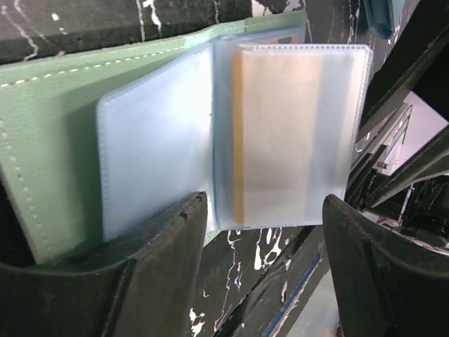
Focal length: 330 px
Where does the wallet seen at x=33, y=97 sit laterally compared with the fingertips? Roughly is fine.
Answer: 54 mm to the left
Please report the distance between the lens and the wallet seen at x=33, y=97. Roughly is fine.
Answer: 77 mm
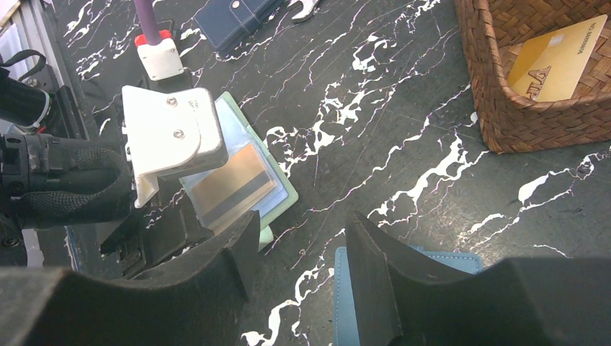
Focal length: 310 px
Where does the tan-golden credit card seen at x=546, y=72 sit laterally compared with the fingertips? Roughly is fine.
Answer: 175 mm to the right
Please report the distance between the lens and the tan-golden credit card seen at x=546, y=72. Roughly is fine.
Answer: 221 mm
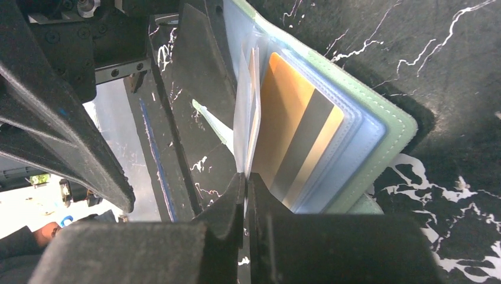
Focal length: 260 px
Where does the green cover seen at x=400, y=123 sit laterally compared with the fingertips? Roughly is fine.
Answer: 58 mm to the right
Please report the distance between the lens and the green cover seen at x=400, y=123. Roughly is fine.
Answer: 95 mm
